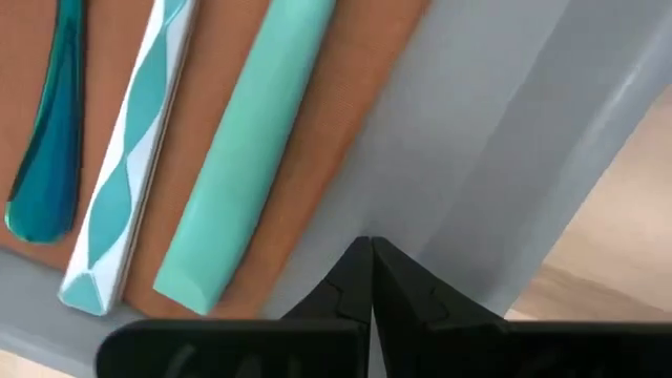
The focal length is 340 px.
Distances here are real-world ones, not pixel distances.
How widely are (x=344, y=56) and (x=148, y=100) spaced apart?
0.171 ft

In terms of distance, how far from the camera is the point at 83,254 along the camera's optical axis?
0.098 meters

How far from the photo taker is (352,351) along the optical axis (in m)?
0.036

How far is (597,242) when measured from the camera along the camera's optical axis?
10.0 cm

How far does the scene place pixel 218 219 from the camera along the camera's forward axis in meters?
0.090

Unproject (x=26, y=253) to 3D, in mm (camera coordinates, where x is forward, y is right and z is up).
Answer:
(109, -100, -20)

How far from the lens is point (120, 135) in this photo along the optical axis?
0.089 metres

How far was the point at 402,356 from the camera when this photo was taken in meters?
0.071

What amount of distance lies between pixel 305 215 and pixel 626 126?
89 millimetres

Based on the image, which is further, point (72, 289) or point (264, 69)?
point (72, 289)

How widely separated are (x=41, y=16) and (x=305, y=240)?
0.095 meters

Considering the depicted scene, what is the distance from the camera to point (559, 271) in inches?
4.03

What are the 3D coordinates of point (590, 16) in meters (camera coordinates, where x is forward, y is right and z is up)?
(0.084, 0.063, 0.044)

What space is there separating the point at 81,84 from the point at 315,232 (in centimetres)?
7.6

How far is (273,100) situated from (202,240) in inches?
1.65

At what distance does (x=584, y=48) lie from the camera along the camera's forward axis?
85 millimetres

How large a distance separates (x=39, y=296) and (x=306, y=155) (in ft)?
0.325

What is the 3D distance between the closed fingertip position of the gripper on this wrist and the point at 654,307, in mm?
94

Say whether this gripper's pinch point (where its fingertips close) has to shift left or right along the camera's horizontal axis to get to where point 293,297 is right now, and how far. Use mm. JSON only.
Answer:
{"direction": "left", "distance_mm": 24}

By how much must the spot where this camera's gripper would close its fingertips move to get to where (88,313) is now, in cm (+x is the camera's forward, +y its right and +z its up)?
(0.1, -9.1, -2.1)

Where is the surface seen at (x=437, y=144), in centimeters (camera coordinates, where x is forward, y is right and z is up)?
(9.6, 2.8, 1.4)

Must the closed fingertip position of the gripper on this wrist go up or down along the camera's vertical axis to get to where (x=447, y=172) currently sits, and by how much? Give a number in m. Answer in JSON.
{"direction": "up", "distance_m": 0.024}

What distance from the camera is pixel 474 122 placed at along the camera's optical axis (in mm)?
93
